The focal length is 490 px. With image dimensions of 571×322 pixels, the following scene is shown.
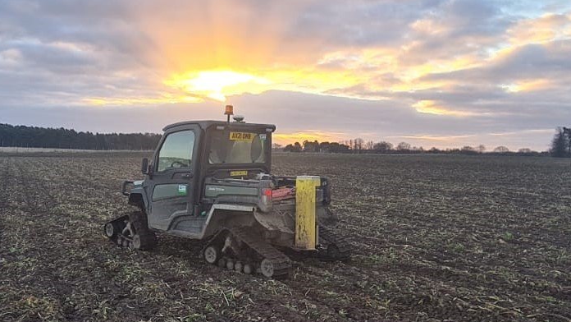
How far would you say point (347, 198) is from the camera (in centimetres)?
2283

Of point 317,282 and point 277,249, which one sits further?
point 277,249

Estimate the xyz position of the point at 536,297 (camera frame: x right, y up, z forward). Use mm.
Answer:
(3888, -2135, 8301)

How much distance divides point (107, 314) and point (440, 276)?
589 cm

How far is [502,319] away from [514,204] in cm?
1585

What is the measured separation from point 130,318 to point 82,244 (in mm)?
5462

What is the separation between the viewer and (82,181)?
97.5 feet

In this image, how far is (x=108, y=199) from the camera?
2050 cm

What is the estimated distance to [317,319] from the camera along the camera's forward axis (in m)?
6.83

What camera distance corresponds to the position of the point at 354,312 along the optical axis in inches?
283

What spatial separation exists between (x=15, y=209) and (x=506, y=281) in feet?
52.2

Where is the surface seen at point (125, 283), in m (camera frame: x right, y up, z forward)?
(-2.77, -2.10, 8.25)

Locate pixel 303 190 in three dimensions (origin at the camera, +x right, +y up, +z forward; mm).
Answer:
(304, -560, 9362)

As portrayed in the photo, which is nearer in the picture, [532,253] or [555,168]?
[532,253]

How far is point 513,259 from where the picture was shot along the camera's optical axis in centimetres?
1110

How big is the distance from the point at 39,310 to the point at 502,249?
10.1 m

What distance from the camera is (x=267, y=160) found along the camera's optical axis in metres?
11.0

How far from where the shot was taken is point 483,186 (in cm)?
3104

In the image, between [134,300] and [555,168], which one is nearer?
[134,300]

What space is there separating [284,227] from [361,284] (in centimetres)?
169

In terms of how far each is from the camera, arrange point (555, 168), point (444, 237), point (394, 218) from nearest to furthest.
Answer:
point (444, 237) < point (394, 218) < point (555, 168)

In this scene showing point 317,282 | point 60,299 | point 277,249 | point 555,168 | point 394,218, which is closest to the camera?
point 60,299

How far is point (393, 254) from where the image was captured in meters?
11.1
